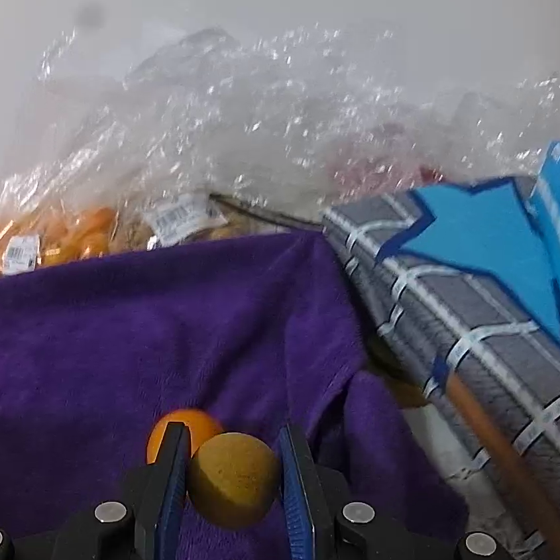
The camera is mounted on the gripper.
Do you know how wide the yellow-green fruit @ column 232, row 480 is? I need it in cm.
Around 2.5 cm.
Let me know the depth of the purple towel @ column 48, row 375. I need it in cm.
Around 23.3 cm.
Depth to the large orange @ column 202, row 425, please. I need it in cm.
Around 15.2 cm.
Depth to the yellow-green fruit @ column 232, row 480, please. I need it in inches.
Around 4.1 in.
